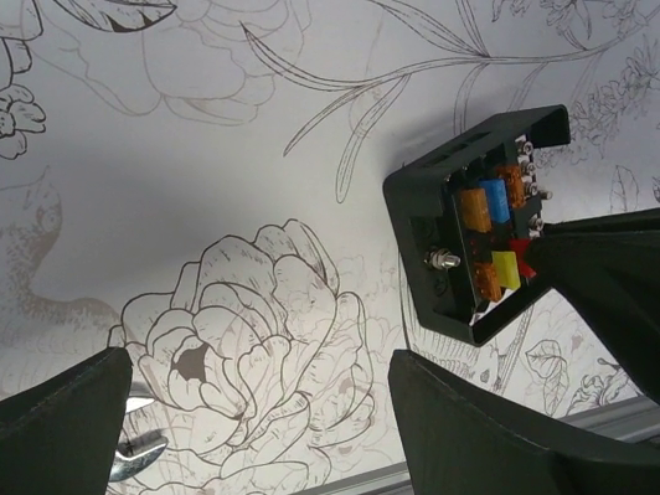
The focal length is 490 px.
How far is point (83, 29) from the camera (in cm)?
15.0
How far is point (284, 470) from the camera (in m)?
0.227
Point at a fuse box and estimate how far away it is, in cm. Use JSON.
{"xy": [479, 217], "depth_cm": 20.6}
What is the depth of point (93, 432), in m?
0.119
